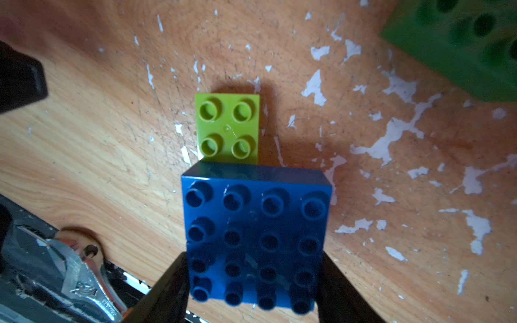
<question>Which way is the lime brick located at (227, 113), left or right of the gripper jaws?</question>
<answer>left</answer>
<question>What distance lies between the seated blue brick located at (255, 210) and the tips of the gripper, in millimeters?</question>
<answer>35</answer>
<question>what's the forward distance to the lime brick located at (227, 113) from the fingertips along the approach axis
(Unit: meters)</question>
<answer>0.03</answer>
